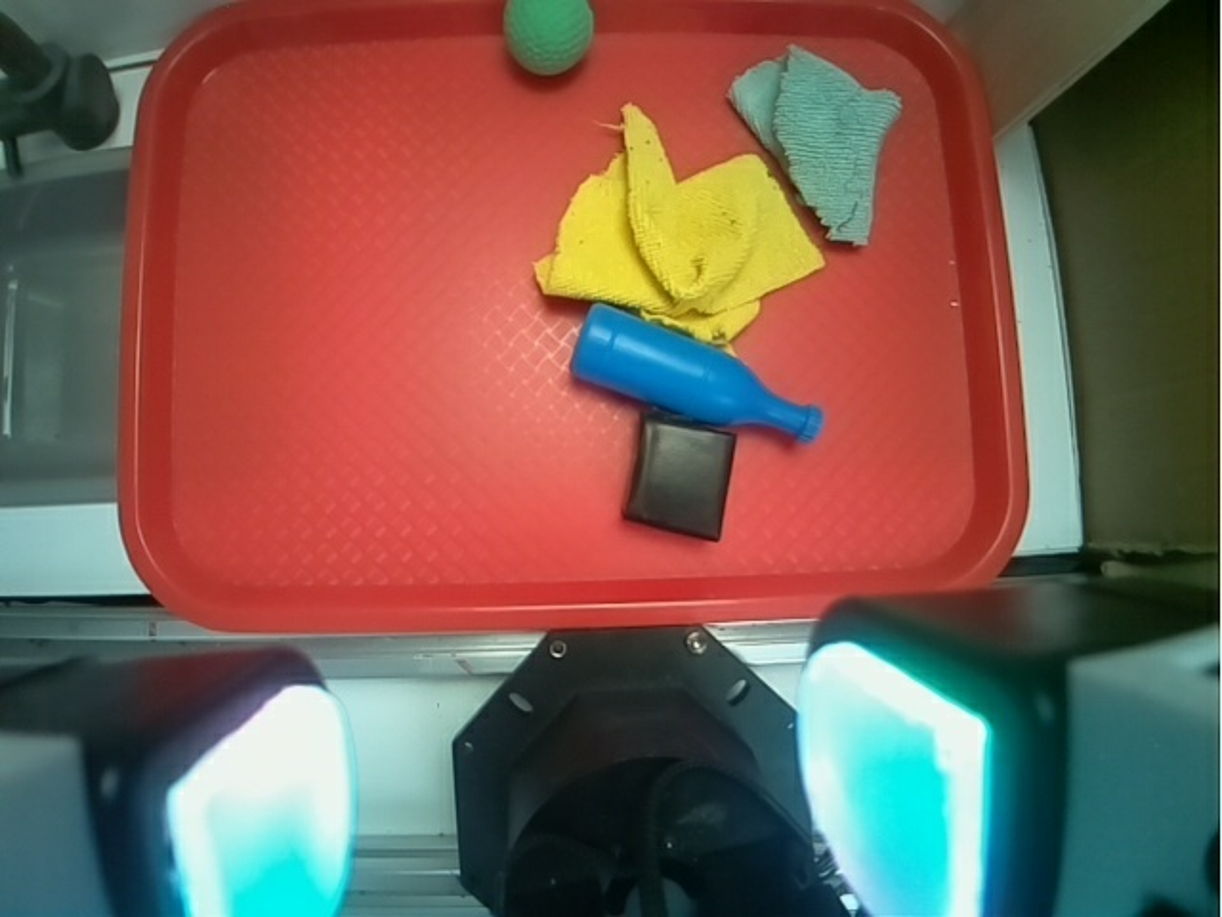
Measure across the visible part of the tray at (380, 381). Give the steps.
Physical span: about 41.1 cm
Opposite edges: (125, 317), (1012, 317)
Span in the image = 1012 - 125 = 887 px
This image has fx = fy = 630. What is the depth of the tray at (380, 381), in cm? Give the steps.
Distance = focal length * physical span / span in the image = 630 * 41.1 / 887 = 29.2 cm
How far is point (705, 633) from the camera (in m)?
0.27
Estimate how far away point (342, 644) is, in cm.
28.3
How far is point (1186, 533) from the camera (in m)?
0.23
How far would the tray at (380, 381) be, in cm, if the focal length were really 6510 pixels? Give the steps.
Distance = focal length * physical span / span in the image = 6510 * 41.1 / 887 = 301.6 cm
